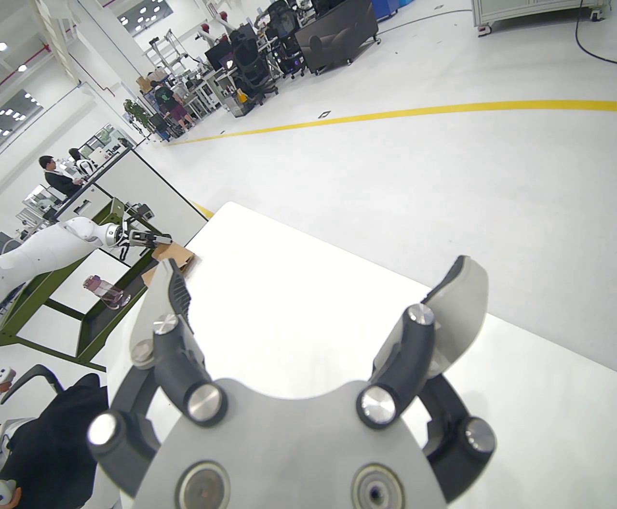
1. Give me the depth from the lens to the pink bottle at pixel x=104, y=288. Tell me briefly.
Around 39.5 inches.
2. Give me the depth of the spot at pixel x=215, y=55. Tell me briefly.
Around 106.5 inches.
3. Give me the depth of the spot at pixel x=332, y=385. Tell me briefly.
Around 12.0 inches.
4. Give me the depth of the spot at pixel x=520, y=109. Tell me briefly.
Around 48.6 inches.
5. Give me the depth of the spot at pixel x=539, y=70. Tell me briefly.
Around 53.2 inches.
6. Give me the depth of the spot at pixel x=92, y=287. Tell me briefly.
Around 38.1 inches.
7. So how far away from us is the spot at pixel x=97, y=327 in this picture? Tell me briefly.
Around 40.2 inches.
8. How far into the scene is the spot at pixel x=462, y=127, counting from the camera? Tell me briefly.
About 54.3 inches.
